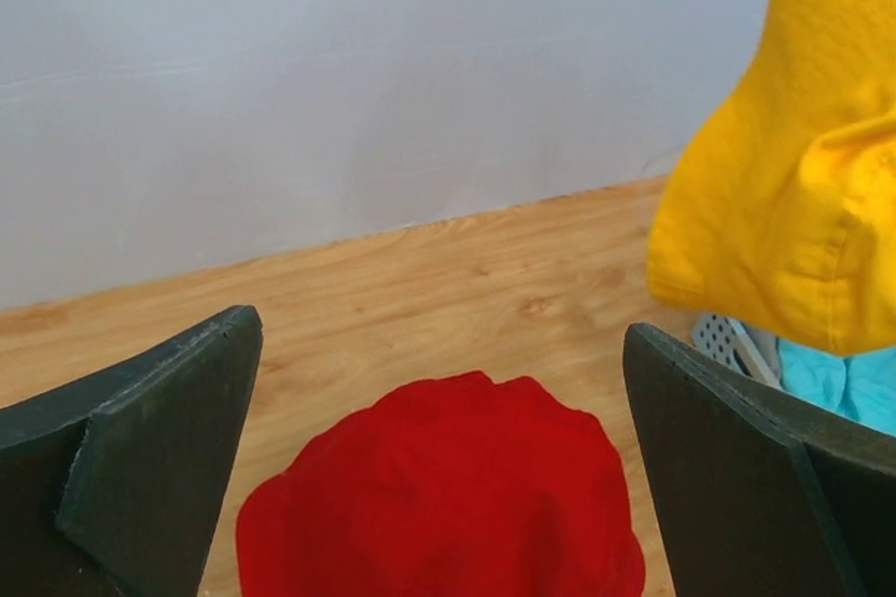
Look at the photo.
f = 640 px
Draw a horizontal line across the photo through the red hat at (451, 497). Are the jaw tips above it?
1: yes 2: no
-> 1
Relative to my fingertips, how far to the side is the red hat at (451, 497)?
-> Right 0.4 cm.
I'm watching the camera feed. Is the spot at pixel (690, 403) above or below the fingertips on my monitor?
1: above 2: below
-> 2
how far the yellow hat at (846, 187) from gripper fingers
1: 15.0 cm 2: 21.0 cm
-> 2
